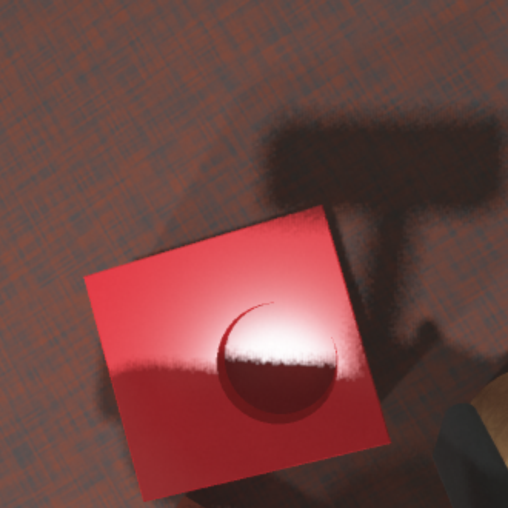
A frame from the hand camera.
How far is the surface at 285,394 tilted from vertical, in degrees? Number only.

90

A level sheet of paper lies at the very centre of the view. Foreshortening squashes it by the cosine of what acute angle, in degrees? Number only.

7

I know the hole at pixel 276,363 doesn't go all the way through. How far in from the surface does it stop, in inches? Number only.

0.7

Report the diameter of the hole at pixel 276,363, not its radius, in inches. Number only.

1.5

